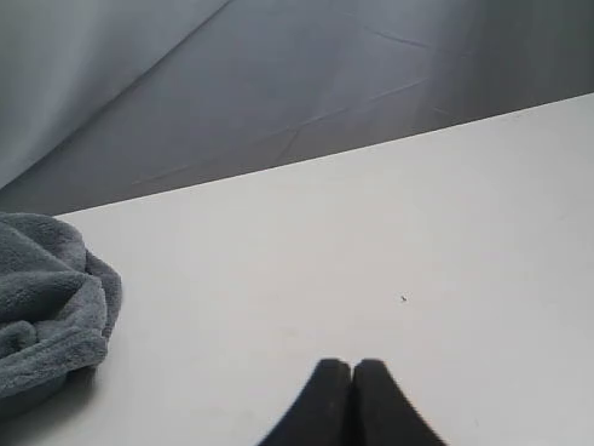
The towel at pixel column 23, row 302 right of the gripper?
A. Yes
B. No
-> B. No
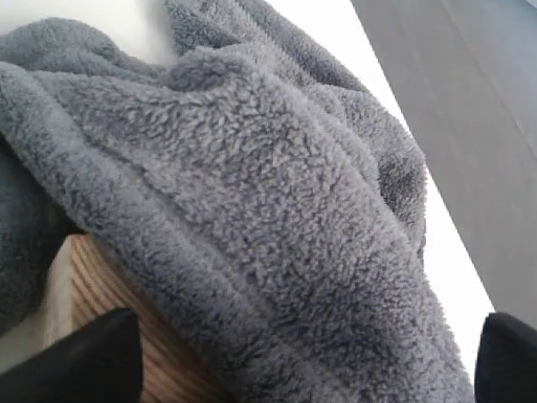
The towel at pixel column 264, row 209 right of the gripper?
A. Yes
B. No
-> B. No
